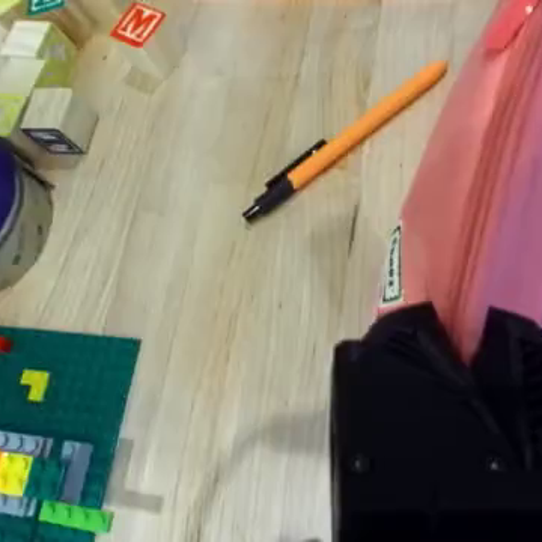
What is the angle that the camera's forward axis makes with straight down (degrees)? About 27 deg
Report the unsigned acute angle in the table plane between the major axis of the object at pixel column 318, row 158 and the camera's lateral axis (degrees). About 33 deg
